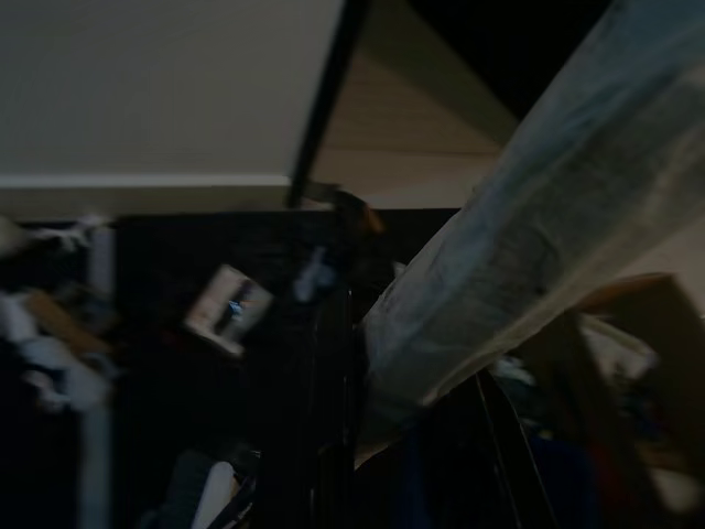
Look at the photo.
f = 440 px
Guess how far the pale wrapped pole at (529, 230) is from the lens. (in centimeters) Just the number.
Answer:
5.8
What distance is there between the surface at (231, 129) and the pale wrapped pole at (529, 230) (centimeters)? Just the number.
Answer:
56.2
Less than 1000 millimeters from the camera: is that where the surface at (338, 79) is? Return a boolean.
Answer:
true
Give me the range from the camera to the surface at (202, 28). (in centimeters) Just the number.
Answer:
43.9
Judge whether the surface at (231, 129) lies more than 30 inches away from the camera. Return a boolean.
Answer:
false
